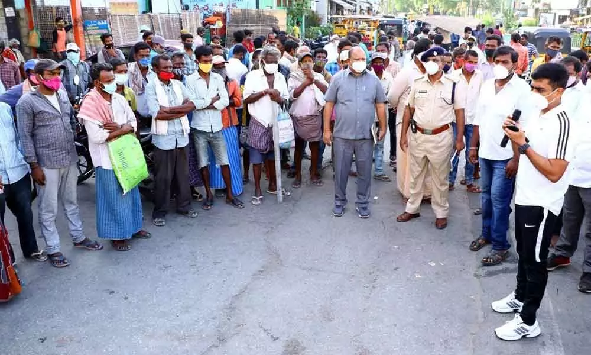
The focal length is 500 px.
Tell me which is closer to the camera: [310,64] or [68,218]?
[68,218]

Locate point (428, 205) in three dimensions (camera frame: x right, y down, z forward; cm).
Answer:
(166, 35, 627)

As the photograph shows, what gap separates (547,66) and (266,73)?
3.52 meters

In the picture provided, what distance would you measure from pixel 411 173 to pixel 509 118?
2.33 m

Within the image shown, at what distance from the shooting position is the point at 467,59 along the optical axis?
6223 millimetres

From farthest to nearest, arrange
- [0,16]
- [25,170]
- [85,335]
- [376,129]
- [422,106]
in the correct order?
[0,16], [376,129], [422,106], [25,170], [85,335]

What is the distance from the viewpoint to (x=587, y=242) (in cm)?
426

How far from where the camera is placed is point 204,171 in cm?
602

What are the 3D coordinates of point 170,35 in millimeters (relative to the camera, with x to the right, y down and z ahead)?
(-4247, -4810, 17125)

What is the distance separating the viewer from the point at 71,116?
4.82m

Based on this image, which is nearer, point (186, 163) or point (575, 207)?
point (575, 207)

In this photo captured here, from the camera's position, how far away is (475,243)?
4988mm

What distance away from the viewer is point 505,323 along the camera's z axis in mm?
3713

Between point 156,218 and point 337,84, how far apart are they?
2.52 meters

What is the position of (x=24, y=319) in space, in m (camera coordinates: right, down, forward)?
(-2.03, 1.06, 3.77)

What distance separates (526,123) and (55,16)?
12.3 m

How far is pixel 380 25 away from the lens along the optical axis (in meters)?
31.3

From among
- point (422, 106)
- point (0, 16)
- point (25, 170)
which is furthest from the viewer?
point (0, 16)

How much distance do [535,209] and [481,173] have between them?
1.48 metres

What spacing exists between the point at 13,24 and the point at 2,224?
33.8ft

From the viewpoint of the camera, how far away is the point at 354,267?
4.64 m

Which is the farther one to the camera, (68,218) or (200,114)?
(200,114)

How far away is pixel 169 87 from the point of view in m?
5.37
